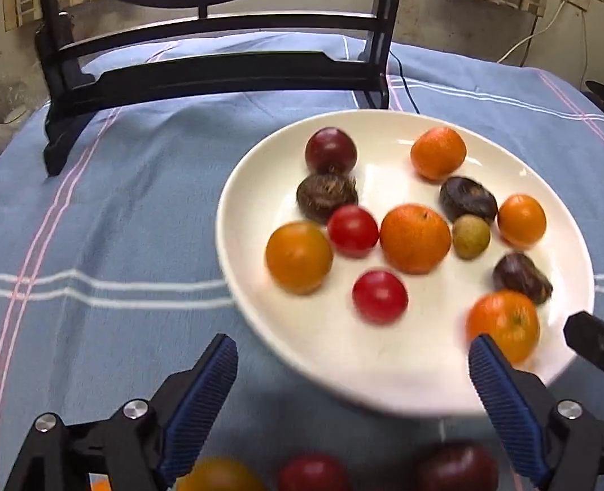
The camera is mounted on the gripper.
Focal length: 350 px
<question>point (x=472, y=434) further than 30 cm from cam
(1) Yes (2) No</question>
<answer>2</answer>
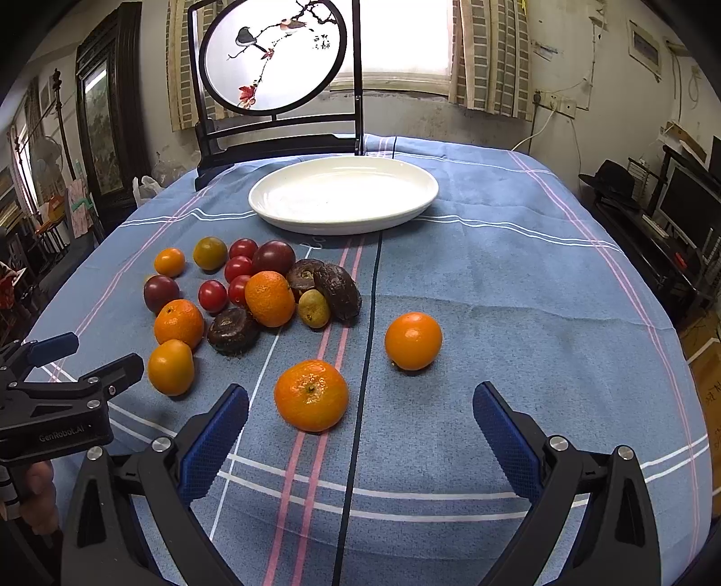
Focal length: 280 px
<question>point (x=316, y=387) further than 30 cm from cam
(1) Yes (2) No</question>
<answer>2</answer>
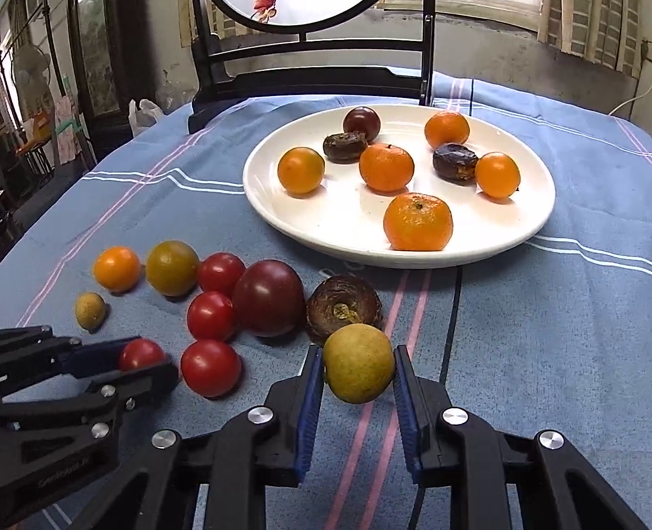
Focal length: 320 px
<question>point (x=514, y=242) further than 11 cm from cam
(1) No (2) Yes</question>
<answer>2</answer>
